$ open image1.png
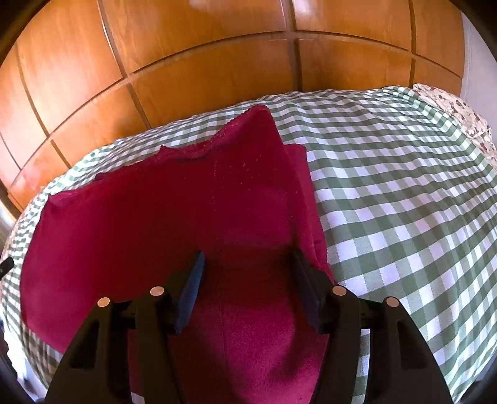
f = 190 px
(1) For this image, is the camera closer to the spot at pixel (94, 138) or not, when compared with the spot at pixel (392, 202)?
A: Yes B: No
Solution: B
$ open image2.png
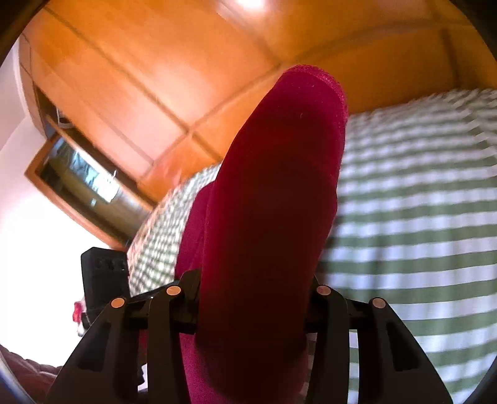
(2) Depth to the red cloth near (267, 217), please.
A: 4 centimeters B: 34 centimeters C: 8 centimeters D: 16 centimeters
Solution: C
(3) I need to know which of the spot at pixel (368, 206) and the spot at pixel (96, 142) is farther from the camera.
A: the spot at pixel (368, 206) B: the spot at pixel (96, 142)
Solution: B
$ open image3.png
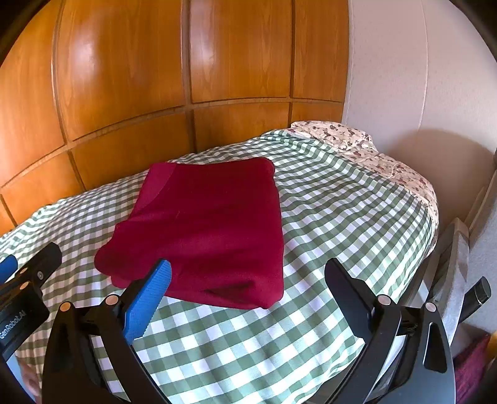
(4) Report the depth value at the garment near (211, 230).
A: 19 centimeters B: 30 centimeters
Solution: A
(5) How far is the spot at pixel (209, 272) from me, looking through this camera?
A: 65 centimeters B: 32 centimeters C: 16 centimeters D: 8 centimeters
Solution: C
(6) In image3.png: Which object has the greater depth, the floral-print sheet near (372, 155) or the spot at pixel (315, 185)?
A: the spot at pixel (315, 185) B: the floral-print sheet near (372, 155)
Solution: B
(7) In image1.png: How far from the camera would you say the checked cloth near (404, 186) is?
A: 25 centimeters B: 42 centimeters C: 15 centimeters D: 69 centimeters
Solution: C
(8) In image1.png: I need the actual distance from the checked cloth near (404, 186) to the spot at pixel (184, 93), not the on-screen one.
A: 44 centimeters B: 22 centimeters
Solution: A
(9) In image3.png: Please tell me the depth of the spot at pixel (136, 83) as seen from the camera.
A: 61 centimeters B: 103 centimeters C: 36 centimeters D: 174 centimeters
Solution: C
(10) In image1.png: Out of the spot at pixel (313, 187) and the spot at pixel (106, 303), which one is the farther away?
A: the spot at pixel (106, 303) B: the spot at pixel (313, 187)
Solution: B
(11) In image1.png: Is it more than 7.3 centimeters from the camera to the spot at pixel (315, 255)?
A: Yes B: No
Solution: A
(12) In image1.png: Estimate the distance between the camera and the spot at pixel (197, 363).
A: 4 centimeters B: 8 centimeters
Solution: B
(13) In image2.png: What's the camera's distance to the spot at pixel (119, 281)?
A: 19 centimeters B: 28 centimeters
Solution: A
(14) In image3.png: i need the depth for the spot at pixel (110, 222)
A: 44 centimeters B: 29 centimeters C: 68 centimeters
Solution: B
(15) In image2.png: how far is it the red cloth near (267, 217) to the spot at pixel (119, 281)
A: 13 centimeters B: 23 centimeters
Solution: B
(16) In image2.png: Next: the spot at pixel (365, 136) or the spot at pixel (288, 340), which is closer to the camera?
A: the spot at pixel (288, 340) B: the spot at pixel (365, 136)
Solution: A
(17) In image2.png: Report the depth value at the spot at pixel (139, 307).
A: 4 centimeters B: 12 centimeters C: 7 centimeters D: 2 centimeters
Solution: C
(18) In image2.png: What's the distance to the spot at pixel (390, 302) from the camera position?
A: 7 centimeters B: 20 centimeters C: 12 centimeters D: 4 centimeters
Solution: C
